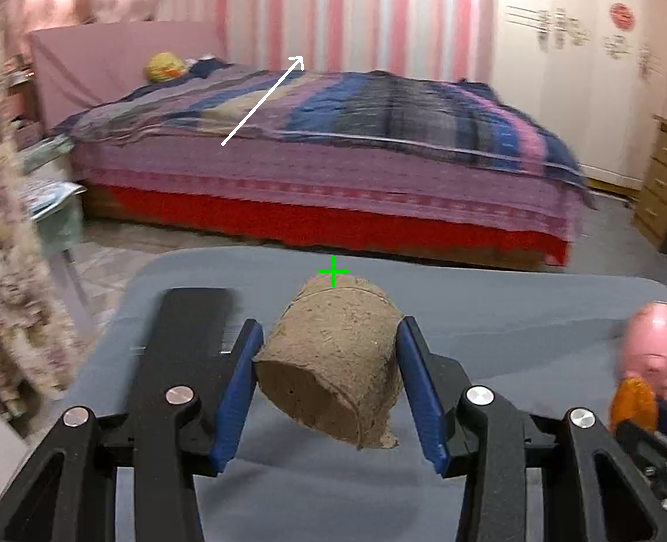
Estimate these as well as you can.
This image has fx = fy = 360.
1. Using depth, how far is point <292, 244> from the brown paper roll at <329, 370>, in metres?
1.199
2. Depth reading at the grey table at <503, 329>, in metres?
0.307
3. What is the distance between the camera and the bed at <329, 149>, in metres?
1.064
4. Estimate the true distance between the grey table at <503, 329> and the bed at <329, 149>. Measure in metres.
0.887
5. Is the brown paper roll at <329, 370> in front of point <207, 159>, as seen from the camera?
yes
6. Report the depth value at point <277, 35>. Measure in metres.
2.559
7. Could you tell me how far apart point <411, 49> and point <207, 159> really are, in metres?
2.193
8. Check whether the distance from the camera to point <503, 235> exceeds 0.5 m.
yes
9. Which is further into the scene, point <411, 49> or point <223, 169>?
point <411, 49>
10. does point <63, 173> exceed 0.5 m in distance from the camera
yes
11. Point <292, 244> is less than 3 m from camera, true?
yes
